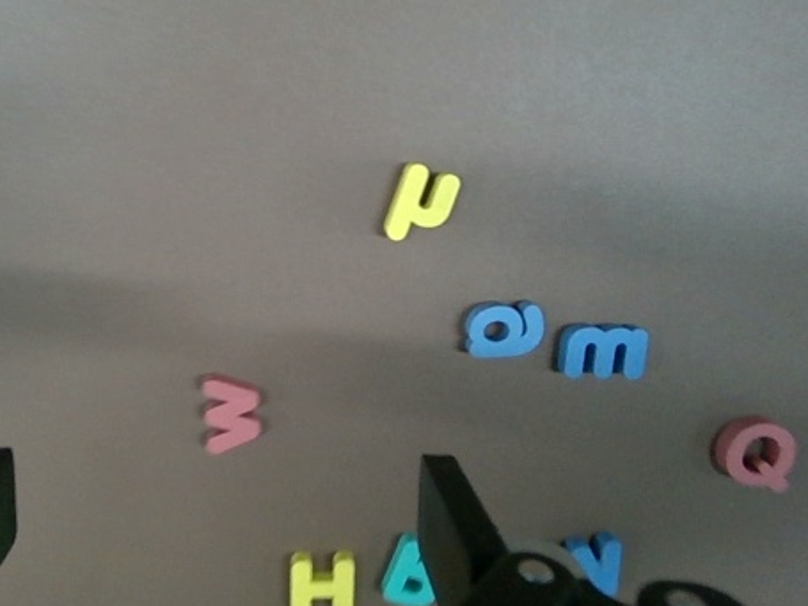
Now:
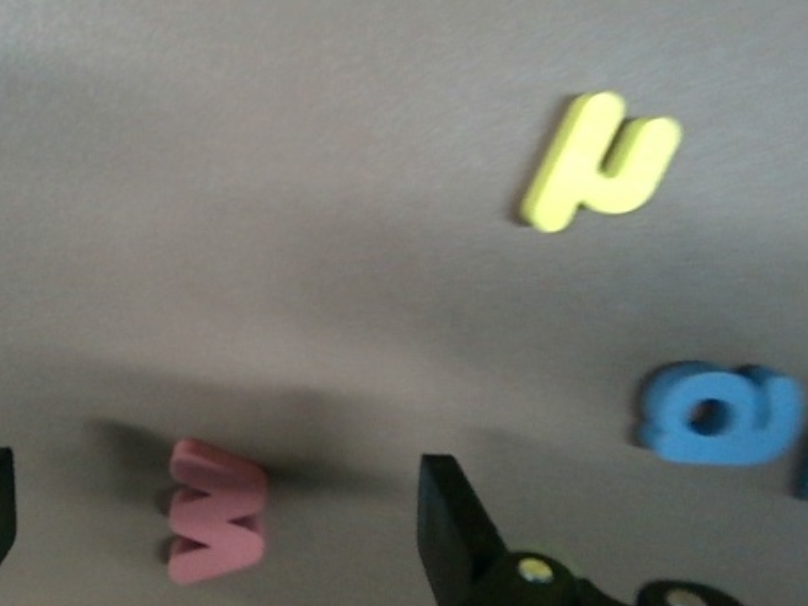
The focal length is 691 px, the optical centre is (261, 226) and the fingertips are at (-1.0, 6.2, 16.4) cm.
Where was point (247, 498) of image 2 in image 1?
[248, 401]
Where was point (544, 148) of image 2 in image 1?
[389, 193]
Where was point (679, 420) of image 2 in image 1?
[481, 334]
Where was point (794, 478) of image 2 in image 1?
[548, 360]
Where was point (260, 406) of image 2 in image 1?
[247, 344]
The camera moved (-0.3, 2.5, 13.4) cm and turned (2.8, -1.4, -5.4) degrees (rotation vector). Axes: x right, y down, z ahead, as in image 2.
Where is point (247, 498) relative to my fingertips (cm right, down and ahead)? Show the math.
Same point in image 1: (248, 401)
Lens distortion: small
Without the rotation = (248, 401) rotated by (-2.8, 1.4, 5.4) degrees = (247, 436)
Parallax in y = 436 - 498 = -62 px
Pixels from centre = 436 - 226 = 210 px
Depth = (focal length * move down - pixels from centre * move ahead) / parallax = (691 * 2.5 - 210 * 13.4) / (-62) = (1727.5 - 2814) / (-62) = -1086.5 / (-62) = 17.5 cm
Right of the camera = (x - centre x) * depth / focal length = (247 - 261) * 17.5 / 691 = -0.4 cm
Down from the camera = (y - centre y) * depth / focal length = (498 - 226) * 17.5 / 691 = 6.9 cm
From the fingertips = (right, down, depth) - fingertips = (-0.4, 6.9, 17.5) - (-1.0, 6.2, 16.4) = (0.6, 0.7, 1.1) cm
Between the fingers? maybe
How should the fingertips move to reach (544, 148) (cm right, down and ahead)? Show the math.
Same point in image 1: (389, 193)
Lens distortion: small
Without the rotation = (389, 193) rotated by (-2.8, 1.4, 5.4) degrees = (407, 240)
Parallax in x = 407 - 544 = -137 px
Pixels from centre = 407 - 261 = 146 px
Depth = (focal length * move right - pixels from centre * move ahead) / parallax = (691 * (-0.3) - 146 * 13.4) / (-137) = (-207.3 - 1956.4) / (-137) = -2163.7 / (-137) = 15.8 cm
Right of the camera = (x - centre x) * depth / focal length = (544 - 261) * 15.8 / 691 = 6.5 cm
Down from the camera = (y - centre y) * depth / focal length = (148 - 226) * 15.8 / 691 = -1.8 cm
From the fingertips = (right, down, depth) - fingertips = (6.5, -1.8, 15.8) - (-1.0, 6.2, 16.4) = (7.5, -8.0, -0.6) cm
Between the fingers? no
